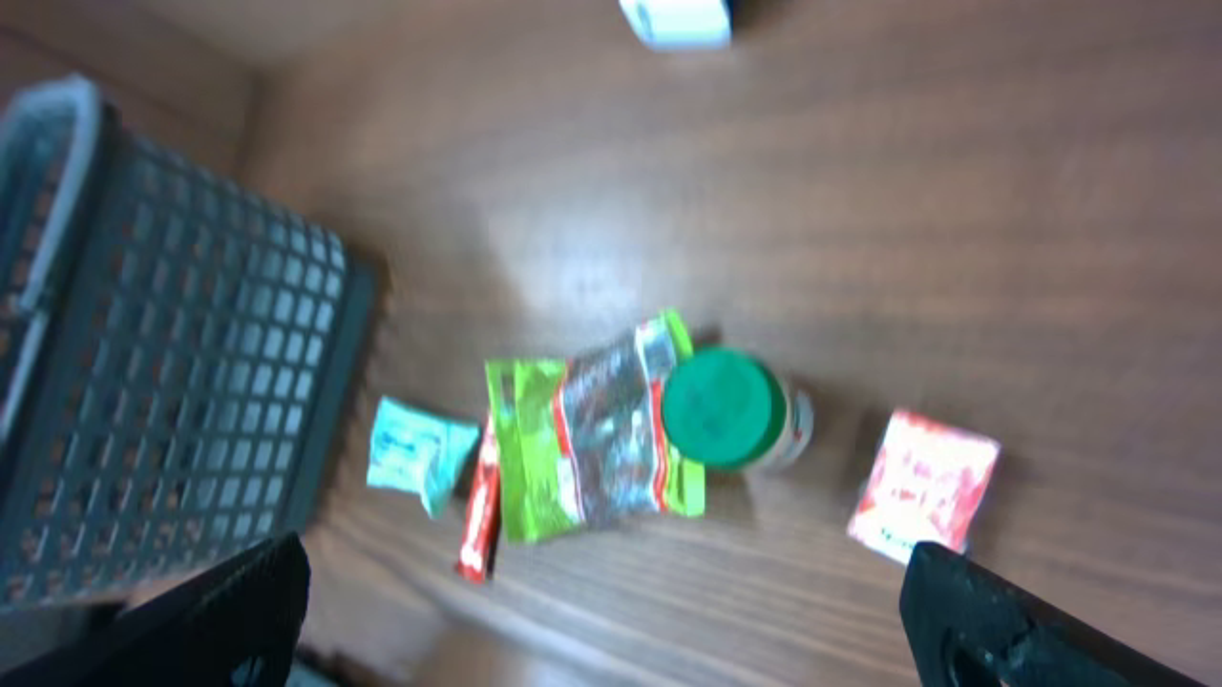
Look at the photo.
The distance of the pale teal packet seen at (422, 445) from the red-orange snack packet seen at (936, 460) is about 39.8 centimeters.
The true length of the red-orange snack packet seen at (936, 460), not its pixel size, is 7.4 centimeters.
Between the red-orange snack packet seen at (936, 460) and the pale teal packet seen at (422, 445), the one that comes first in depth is the red-orange snack packet.
